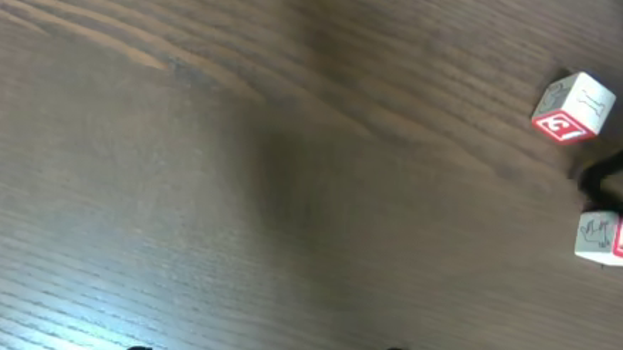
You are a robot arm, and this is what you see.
With fingers that open to 0.06 m, is the block at (576, 101) too wide for the gripper to close around it? Answer: No
camera fixed. does the block at (576, 101) move left or right to get centred horizontally? Answer: Left
